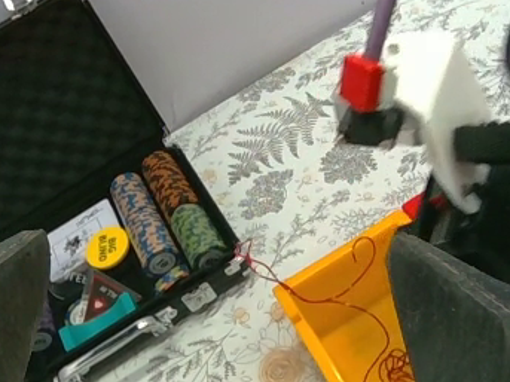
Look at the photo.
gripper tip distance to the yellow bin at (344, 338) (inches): 14.5
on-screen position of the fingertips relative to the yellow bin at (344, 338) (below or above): above
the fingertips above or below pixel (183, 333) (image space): above
